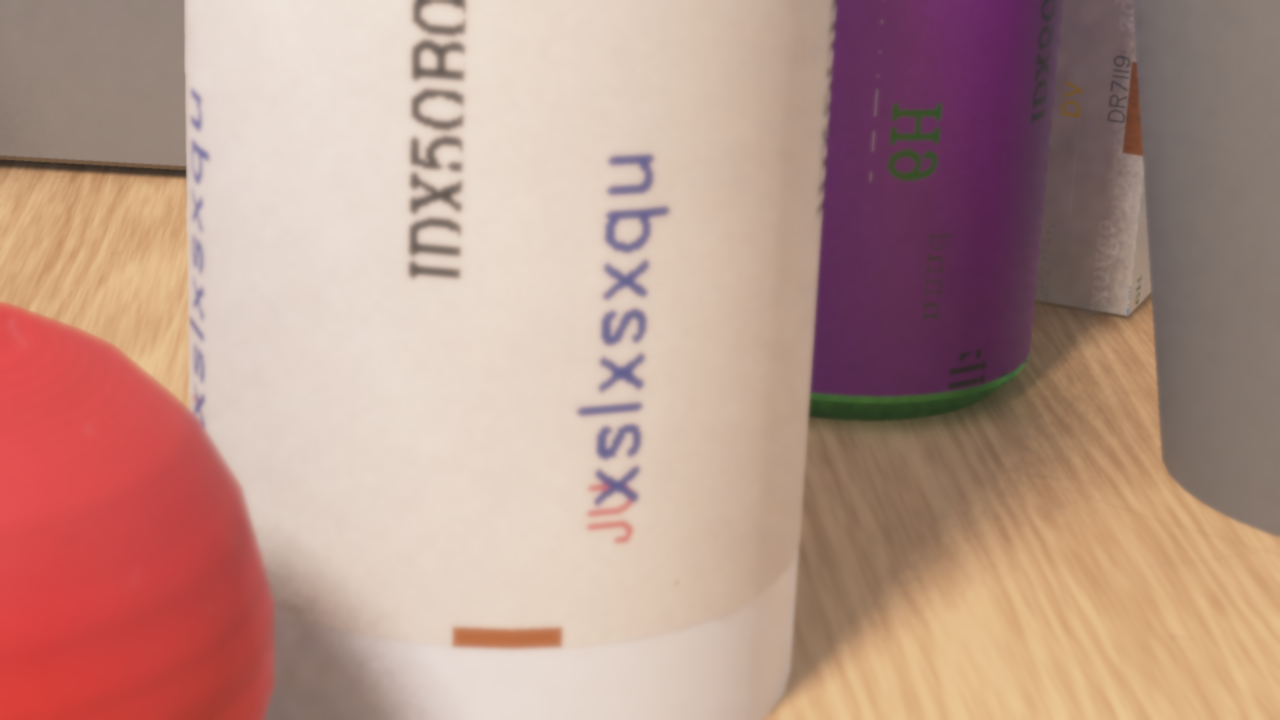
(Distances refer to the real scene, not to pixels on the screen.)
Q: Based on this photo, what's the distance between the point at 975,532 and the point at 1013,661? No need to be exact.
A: 4 cm
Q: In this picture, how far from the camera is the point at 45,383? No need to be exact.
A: 21 cm or so.
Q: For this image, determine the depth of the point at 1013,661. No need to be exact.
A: 29 cm or so.
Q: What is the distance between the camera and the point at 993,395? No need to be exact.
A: 37 cm from the camera.
